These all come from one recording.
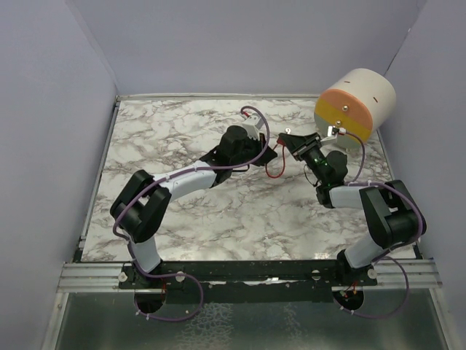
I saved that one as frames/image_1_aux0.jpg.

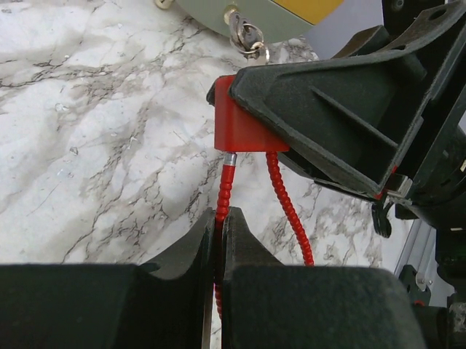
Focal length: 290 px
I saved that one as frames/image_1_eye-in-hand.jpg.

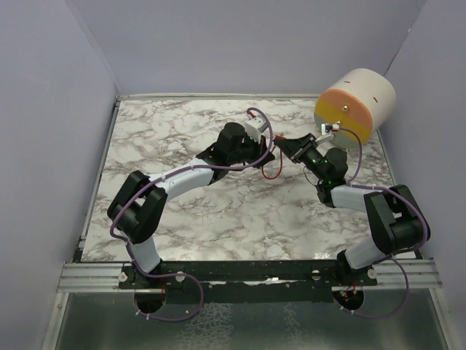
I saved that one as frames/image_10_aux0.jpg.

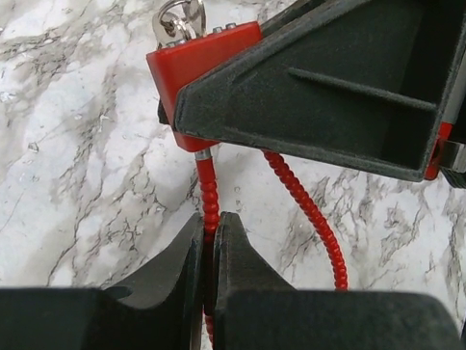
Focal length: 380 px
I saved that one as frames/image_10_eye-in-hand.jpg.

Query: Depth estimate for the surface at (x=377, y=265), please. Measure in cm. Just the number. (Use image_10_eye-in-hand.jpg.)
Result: 36.7
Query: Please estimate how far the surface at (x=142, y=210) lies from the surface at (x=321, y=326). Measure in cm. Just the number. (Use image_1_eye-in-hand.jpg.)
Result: 27.5
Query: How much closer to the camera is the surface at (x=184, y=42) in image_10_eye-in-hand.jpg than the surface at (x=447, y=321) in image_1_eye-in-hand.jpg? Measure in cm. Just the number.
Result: 26.0
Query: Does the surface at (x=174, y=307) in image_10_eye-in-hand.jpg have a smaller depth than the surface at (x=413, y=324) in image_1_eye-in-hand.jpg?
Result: no
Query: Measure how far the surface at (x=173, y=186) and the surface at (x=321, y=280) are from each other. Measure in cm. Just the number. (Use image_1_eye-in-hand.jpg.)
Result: 28.7
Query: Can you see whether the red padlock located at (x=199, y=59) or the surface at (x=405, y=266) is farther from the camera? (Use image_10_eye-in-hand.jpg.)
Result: surface at (x=405, y=266)
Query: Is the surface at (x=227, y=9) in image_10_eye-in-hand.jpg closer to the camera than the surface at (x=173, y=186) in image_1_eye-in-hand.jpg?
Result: no
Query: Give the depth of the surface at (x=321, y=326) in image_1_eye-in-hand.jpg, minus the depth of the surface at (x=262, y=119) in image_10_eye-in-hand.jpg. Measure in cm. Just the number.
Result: -8.4
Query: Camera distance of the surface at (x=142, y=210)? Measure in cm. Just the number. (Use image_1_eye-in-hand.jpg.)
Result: 28.5
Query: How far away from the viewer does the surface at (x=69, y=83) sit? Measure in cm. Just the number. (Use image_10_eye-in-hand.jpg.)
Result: 30.7
